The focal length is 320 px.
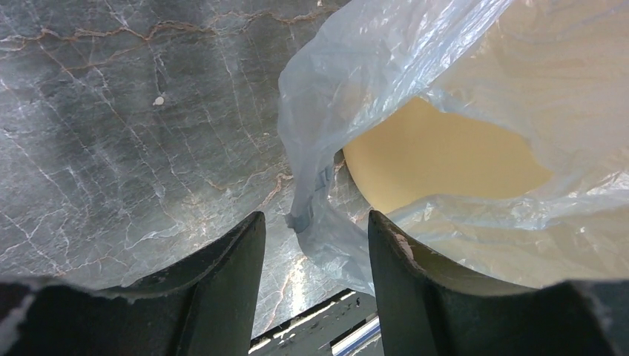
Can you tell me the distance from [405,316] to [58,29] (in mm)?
153

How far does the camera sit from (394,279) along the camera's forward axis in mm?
96

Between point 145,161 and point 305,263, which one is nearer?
point 145,161

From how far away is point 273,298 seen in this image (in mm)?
219

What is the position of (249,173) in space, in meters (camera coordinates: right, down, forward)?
(-0.040, -0.003, 0.183)

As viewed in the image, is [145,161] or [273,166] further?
[273,166]

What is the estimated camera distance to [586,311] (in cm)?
3.2

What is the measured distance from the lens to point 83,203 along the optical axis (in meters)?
0.134

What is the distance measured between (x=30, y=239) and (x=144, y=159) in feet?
0.170

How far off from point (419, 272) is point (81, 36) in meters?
0.145

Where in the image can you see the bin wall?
[438, 156]

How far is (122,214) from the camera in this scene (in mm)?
145

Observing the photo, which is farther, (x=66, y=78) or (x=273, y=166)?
(x=273, y=166)

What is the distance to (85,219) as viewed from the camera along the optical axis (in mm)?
136

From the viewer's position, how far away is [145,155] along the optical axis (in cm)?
14.5

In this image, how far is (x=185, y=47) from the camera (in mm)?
145

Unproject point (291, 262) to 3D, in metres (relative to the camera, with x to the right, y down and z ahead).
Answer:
(-0.020, 0.058, 0.222)

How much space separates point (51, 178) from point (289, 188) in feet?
0.387
